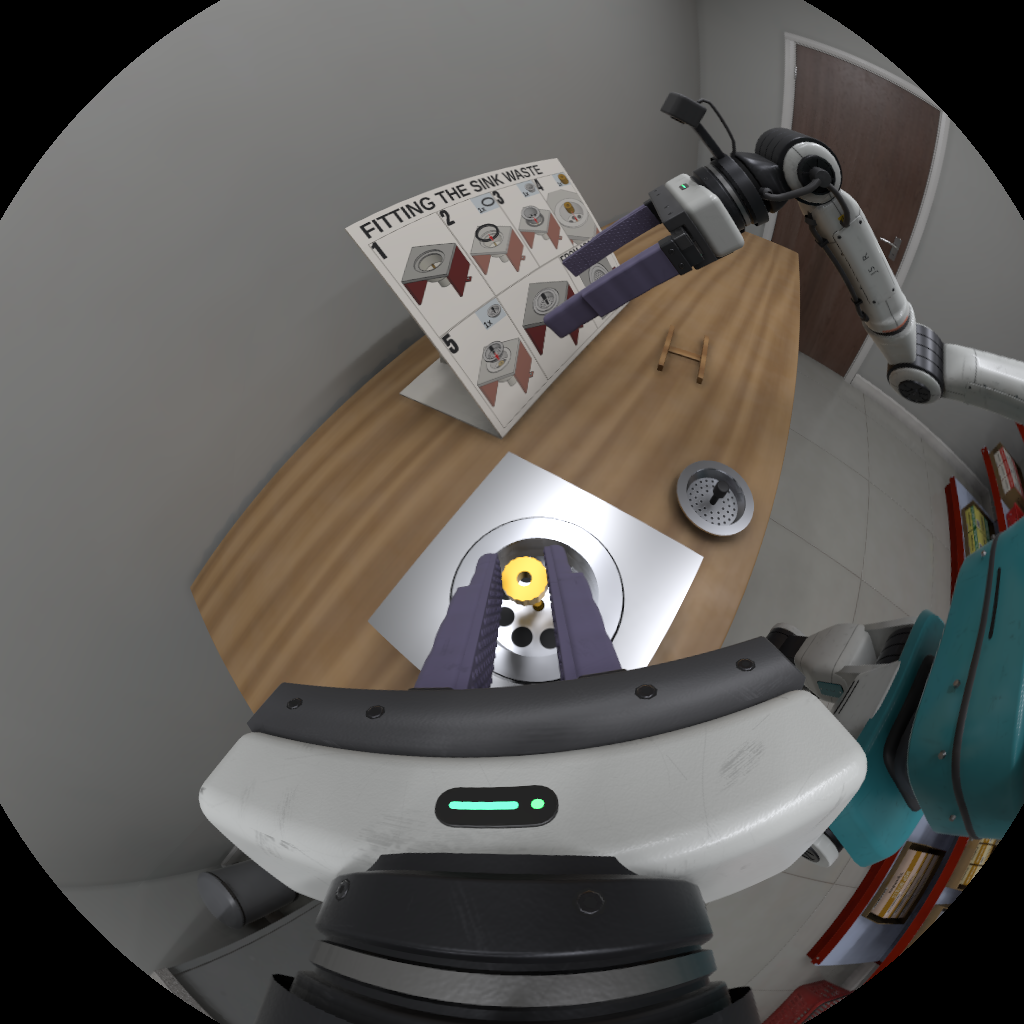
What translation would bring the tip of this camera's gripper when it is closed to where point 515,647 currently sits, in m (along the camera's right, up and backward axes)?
(-0.004, -0.062, -0.032)

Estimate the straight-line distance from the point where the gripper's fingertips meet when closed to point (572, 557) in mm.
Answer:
56

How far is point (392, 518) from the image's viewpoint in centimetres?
38.8

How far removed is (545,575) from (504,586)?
0.02 meters

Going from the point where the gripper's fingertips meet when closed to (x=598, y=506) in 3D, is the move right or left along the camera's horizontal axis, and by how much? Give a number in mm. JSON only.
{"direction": "right", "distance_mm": 56}

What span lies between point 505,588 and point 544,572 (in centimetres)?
2.4

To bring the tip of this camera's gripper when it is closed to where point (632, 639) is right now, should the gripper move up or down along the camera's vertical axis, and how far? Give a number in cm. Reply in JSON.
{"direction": "down", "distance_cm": 4.6}

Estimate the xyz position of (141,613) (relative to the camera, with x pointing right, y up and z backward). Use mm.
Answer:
(-578, -158, -319)

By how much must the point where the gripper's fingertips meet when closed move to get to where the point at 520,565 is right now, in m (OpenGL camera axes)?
(-0.002, 0.002, 0.001)

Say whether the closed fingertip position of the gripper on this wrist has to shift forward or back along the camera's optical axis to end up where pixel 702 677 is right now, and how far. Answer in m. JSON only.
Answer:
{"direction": "back", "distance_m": 0.144}

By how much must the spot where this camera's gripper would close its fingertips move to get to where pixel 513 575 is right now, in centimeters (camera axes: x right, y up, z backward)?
(-0.6, -0.3, 0.4)

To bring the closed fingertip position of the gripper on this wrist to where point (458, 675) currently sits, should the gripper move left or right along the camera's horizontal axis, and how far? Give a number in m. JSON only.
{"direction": "left", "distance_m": 0.022}

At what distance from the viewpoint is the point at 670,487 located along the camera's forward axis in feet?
1.19

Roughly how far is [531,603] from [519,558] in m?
0.03

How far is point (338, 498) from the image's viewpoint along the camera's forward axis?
41.3 centimetres

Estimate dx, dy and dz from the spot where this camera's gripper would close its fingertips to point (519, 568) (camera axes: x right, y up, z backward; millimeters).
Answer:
(-2, 0, 2)

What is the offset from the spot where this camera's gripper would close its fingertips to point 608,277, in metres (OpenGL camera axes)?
(0.065, 0.206, -0.011)

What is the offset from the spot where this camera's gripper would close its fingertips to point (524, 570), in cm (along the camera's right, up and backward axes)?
(0.0, -0.1, 0.3)

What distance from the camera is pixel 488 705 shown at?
0.07 m

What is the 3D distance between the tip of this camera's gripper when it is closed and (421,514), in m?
0.21
